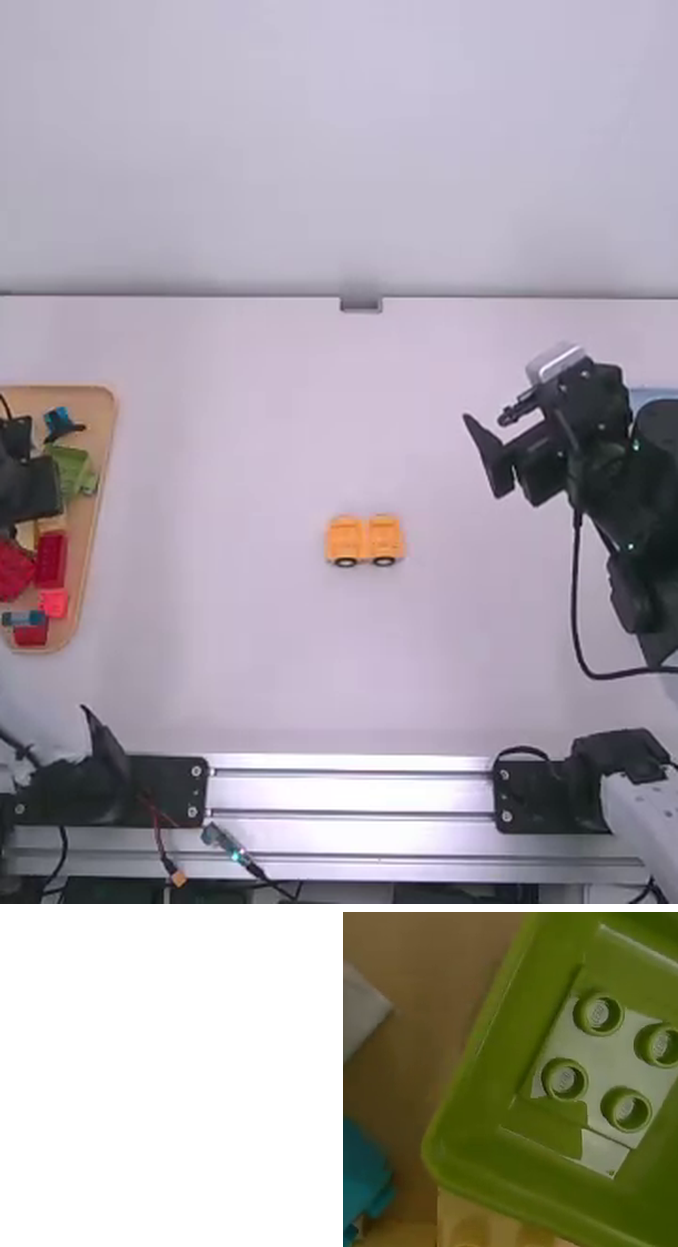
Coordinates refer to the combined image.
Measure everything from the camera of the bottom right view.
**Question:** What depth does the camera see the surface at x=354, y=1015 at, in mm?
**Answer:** ~105 millimetres

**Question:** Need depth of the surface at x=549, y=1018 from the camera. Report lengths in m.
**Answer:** ~0.098 metres

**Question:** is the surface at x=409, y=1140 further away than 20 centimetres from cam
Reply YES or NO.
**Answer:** NO

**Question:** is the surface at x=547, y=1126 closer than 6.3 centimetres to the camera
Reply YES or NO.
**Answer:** NO

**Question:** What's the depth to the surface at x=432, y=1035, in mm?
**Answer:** ~118 millimetres

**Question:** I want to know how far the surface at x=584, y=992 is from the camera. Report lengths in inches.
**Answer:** ~3.9 inches

